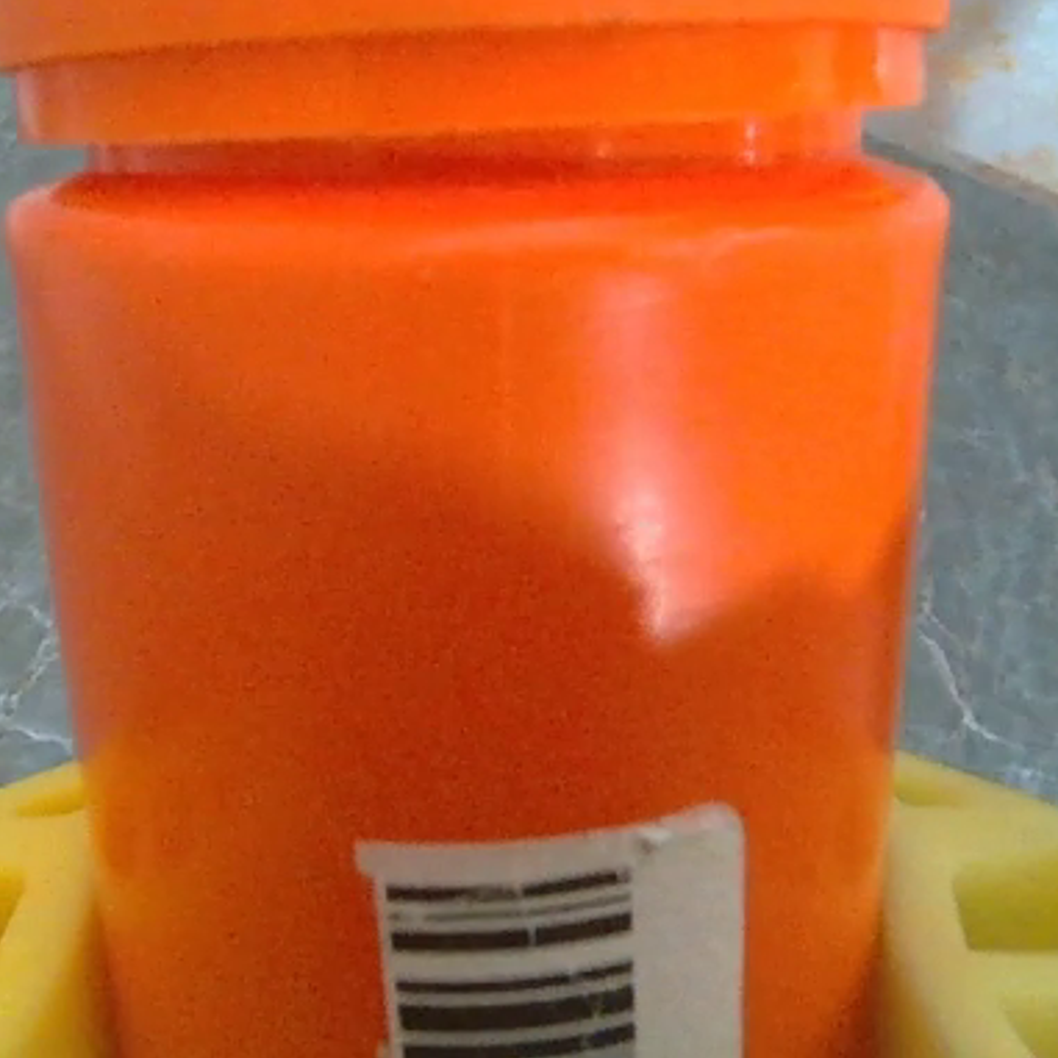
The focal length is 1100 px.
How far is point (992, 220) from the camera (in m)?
0.558
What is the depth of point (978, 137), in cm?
63.8
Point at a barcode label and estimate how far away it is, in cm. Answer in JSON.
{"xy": [595, 948], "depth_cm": 5.2}
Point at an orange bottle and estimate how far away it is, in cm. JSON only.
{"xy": [479, 295], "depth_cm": 4.5}
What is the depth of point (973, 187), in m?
0.577
